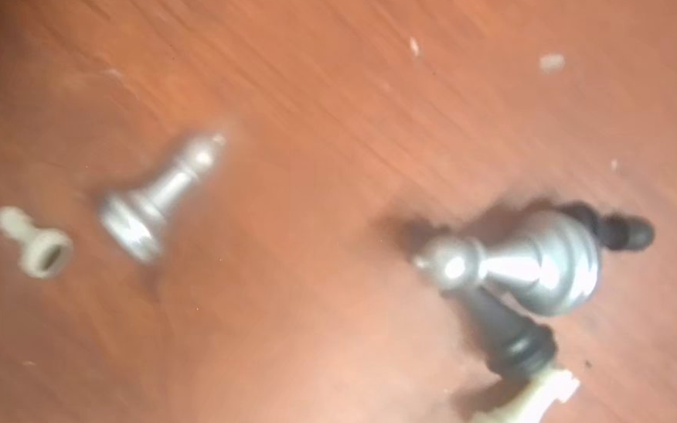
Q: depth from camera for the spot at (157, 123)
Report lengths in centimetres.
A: The spot at (157, 123) sits about 15.9 cm away.
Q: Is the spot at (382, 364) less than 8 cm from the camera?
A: nope
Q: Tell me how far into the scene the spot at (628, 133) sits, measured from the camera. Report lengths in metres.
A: I'd say 0.173 m.
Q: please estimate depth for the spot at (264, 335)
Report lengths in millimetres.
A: About 168 mm.
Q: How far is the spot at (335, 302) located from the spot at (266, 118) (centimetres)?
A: Roughly 5.8 cm in a straight line.
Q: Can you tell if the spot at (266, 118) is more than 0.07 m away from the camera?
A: yep
